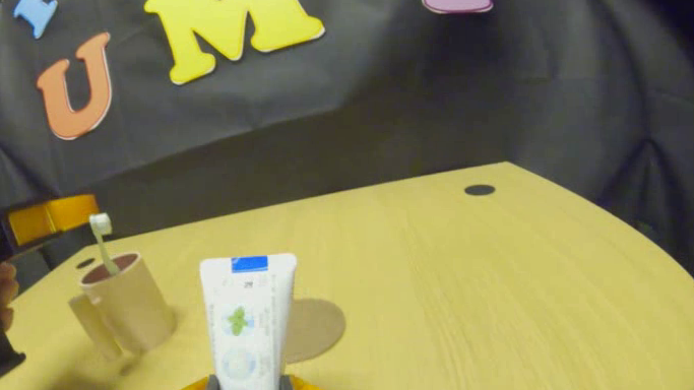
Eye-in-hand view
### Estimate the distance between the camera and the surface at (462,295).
27.7 cm

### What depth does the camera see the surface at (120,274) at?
23.7 cm

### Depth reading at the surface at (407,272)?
33.5 cm

